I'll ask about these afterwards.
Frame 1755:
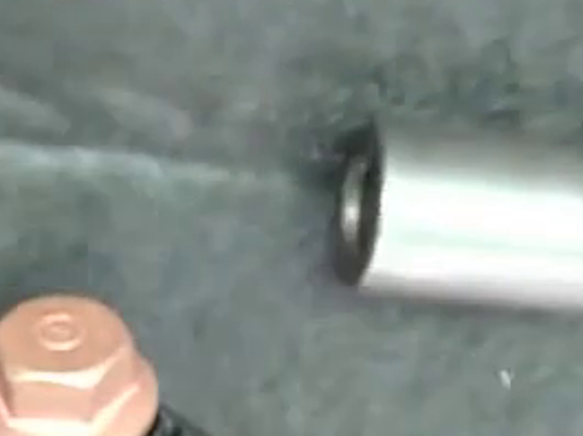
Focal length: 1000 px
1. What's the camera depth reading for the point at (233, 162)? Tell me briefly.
Close to 4.3 in.
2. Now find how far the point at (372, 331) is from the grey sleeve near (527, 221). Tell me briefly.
Looks like 0.9 in.
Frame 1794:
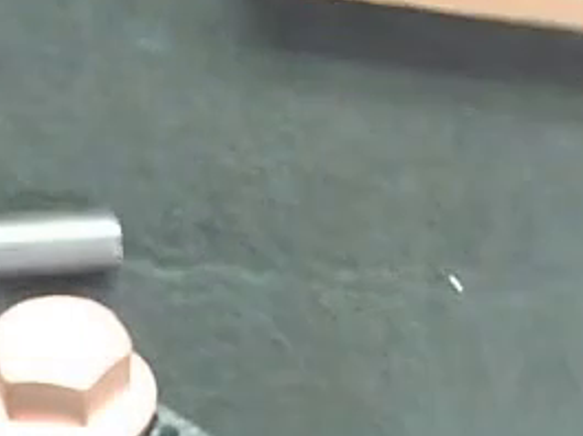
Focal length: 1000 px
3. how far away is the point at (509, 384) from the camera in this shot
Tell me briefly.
11.9 in.
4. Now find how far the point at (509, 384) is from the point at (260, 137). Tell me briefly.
~4.1 in
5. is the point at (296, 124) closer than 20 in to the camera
Yes.
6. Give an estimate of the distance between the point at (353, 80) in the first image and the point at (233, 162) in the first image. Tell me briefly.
Best guess: 0.6 in.
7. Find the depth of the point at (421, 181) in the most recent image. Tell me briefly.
Maybe 11.3 in.
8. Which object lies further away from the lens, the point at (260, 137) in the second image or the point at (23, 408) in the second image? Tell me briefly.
The point at (260, 137) in the second image is the more distant one.
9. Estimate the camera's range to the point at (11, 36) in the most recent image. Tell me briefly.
About 10.3 in.
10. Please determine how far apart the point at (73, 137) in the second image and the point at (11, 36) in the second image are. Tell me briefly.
It's about 1.2 in.
